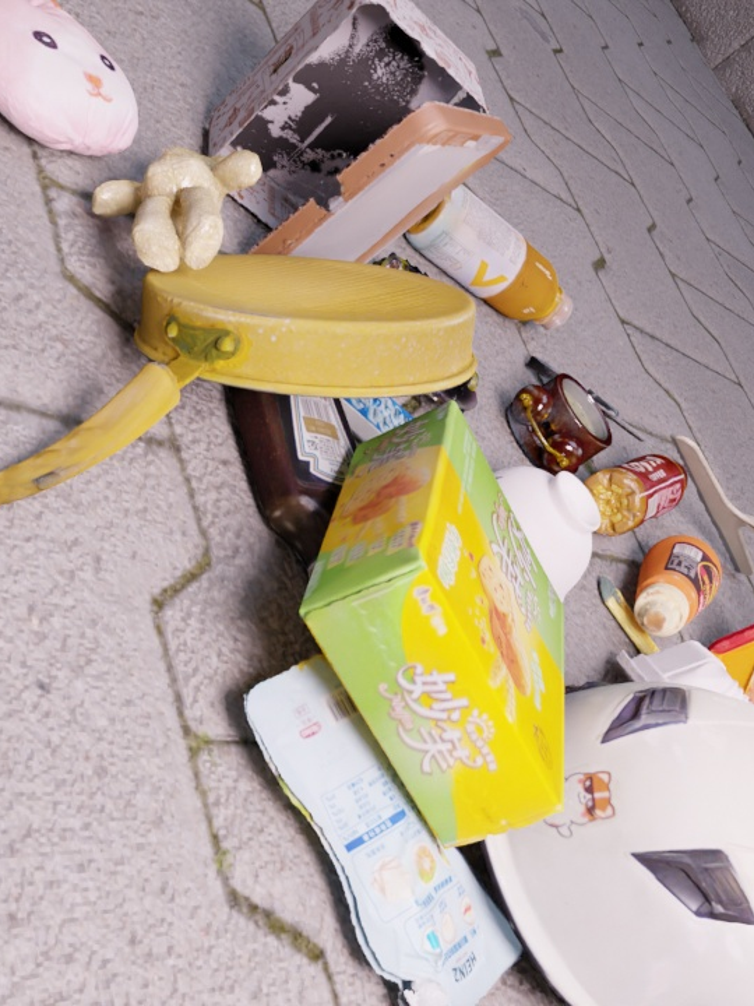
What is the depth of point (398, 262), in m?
0.977
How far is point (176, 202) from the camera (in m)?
0.735
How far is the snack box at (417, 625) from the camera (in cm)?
69.9
